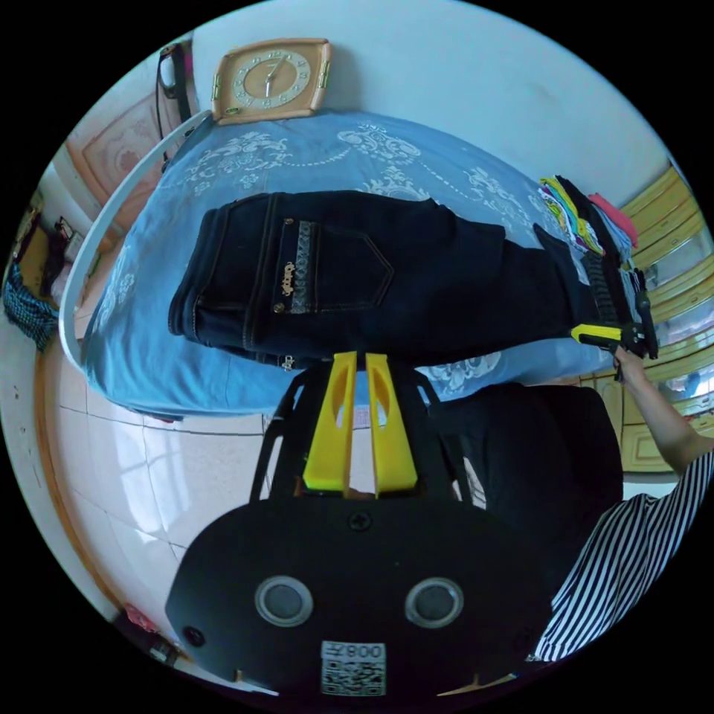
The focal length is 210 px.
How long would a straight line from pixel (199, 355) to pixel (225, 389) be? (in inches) 2.5 inches
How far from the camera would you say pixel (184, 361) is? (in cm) 24.5 centimetres
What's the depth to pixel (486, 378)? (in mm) 352 millimetres
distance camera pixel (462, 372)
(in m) 0.331 metres
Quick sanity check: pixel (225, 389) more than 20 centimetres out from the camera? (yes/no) Yes
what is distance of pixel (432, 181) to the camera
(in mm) 432 millimetres
